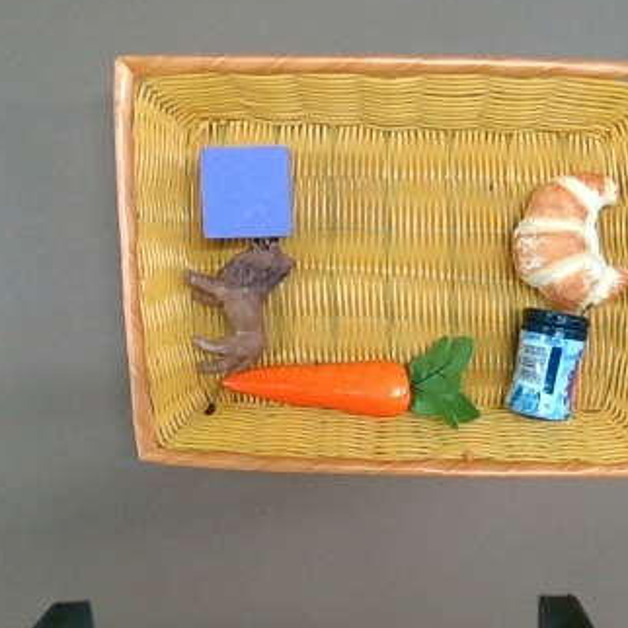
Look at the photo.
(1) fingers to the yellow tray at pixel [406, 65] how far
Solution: around 41 cm
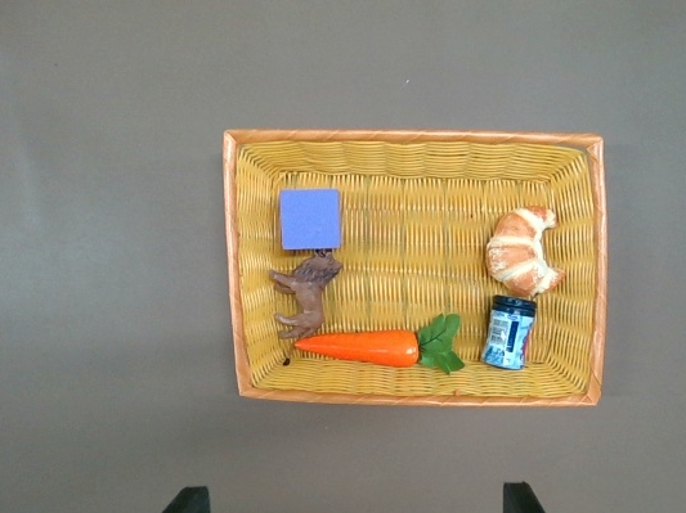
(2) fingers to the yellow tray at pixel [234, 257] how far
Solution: around 41 cm
